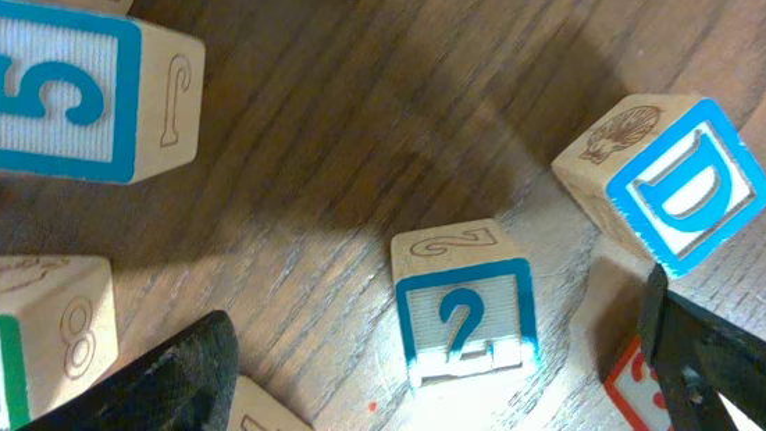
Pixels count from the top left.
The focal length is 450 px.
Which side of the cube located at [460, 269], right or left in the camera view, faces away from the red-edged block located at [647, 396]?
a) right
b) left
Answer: b) left
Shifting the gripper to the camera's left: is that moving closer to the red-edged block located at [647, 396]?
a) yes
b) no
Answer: b) no
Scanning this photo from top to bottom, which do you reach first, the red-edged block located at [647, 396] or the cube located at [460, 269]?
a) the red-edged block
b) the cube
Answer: b) the cube
